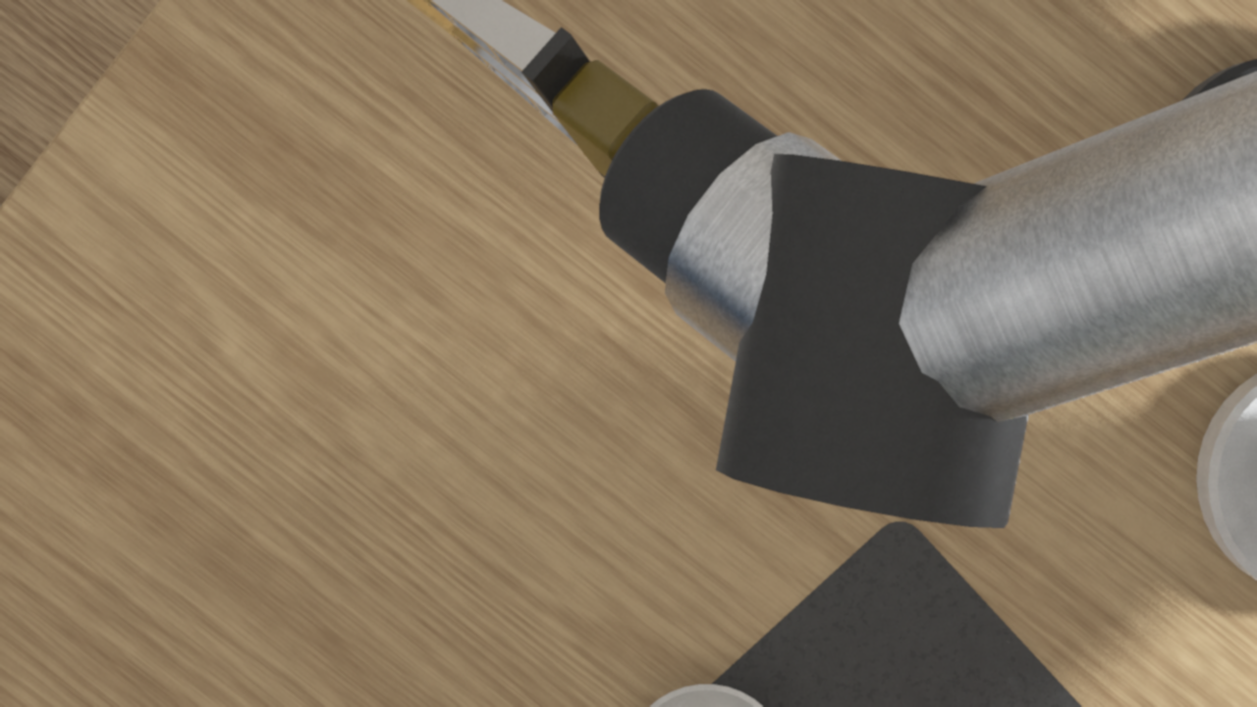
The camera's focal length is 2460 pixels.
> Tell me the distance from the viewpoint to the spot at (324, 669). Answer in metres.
1.31
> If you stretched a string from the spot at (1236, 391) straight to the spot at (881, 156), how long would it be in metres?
0.22
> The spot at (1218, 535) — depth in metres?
1.28
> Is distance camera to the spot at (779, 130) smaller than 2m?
yes
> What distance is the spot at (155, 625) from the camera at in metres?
1.31
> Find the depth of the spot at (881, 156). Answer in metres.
1.30
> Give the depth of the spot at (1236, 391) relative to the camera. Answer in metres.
1.29
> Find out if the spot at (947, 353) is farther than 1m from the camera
no
